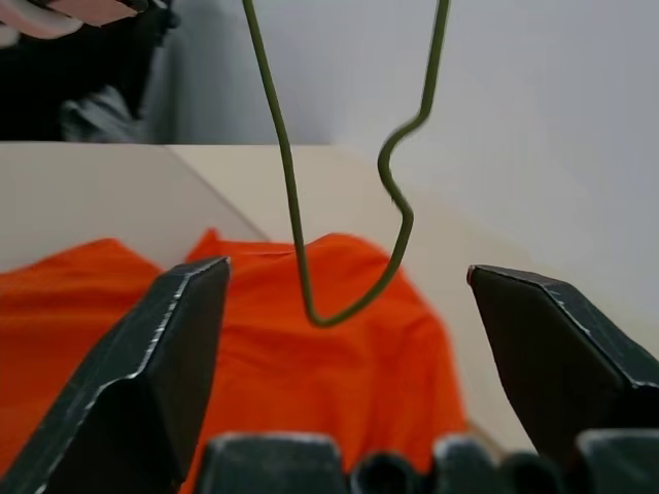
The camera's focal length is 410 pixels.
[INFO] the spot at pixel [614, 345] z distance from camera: 0.061 metres
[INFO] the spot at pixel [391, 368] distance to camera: 0.312 metres
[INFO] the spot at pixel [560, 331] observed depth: 0.067 metres
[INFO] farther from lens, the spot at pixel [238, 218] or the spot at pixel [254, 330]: the spot at pixel [238, 218]
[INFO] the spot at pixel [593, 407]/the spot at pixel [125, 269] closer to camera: the spot at pixel [593, 407]
